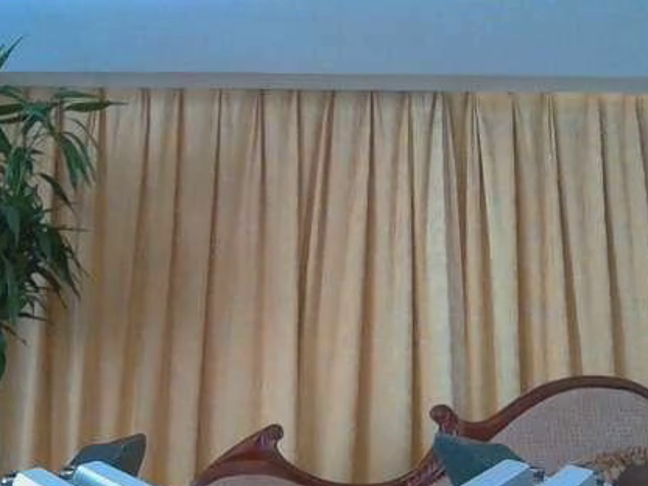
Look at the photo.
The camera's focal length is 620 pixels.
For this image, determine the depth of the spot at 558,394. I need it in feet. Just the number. 6.8
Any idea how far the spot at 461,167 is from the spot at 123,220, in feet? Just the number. 5.0
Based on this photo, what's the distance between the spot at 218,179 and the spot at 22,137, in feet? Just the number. 2.9
